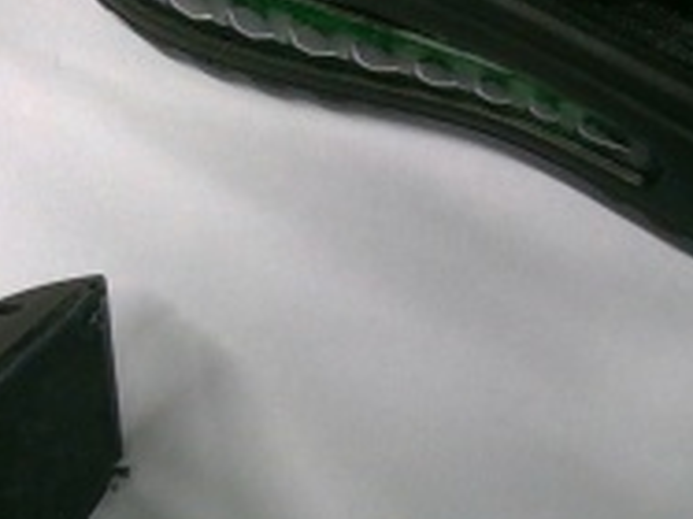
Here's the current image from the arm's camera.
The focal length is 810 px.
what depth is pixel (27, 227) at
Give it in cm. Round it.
11 cm

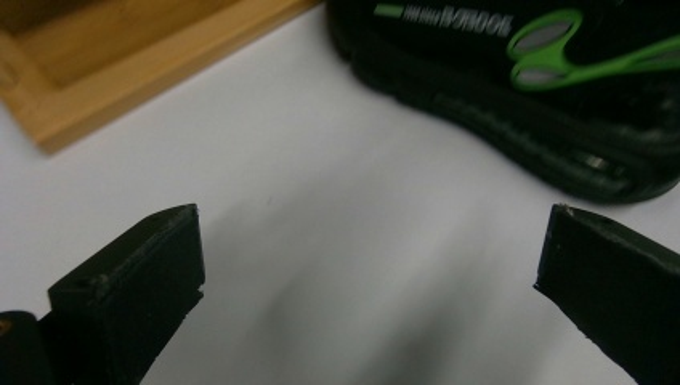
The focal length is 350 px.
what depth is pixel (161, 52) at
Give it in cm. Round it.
17 cm

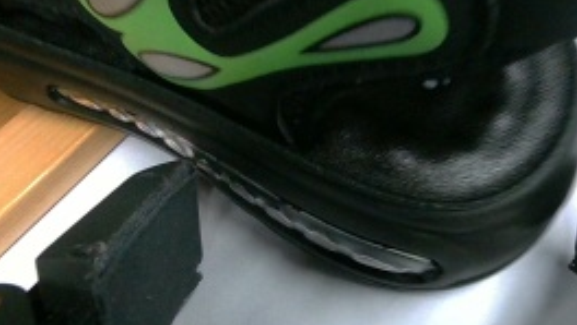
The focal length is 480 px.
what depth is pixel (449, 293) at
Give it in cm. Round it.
10 cm

